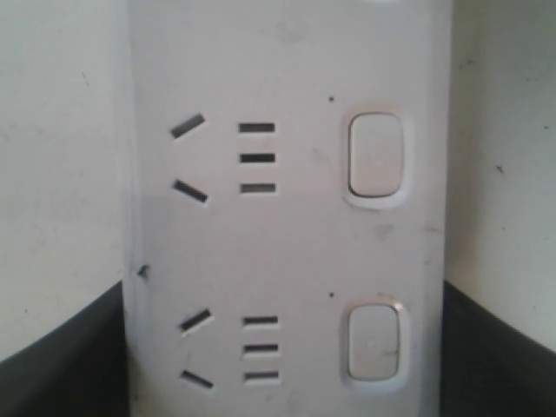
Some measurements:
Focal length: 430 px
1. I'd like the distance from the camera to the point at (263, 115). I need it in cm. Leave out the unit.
8.3
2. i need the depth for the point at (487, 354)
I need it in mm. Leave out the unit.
79
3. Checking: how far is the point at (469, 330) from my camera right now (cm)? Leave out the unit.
8.4
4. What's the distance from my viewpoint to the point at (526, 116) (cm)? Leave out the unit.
11.4
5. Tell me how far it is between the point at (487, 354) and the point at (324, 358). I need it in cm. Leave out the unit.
3.1
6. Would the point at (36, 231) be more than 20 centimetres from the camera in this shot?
no
